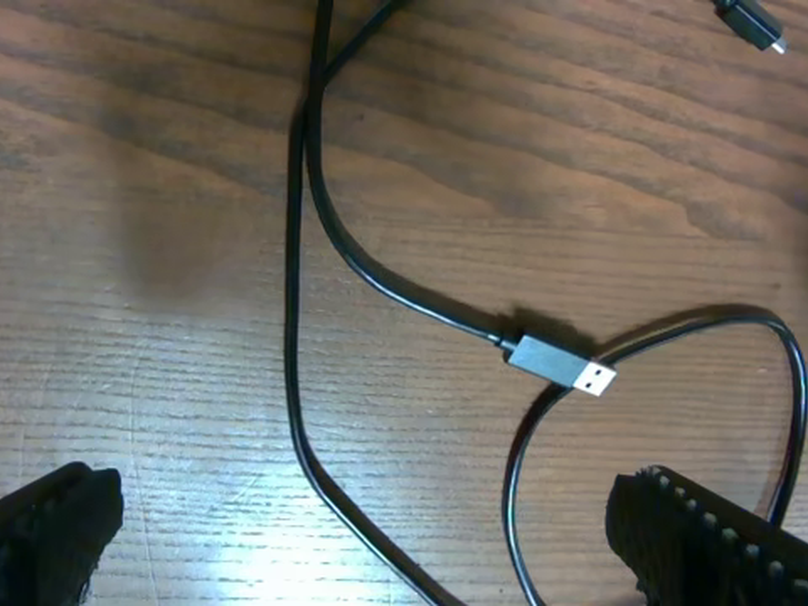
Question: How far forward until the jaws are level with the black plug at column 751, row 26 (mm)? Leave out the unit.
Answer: 150

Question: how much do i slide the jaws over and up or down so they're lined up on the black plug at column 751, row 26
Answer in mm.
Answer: 139 right; 76 up

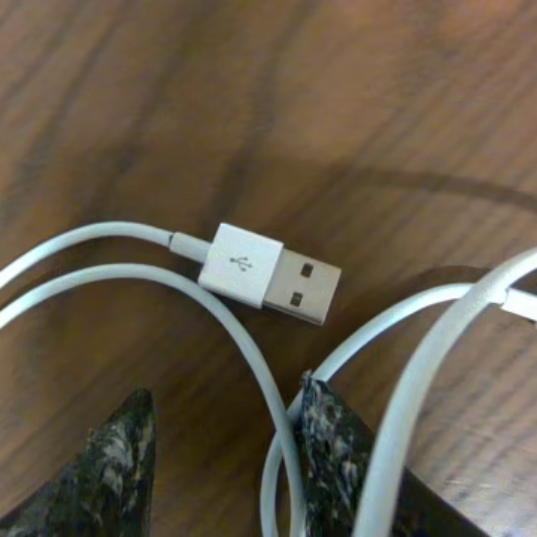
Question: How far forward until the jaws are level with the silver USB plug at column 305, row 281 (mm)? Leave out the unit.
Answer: 14

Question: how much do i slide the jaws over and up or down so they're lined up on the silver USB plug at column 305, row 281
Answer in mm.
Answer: 16 right; 29 up

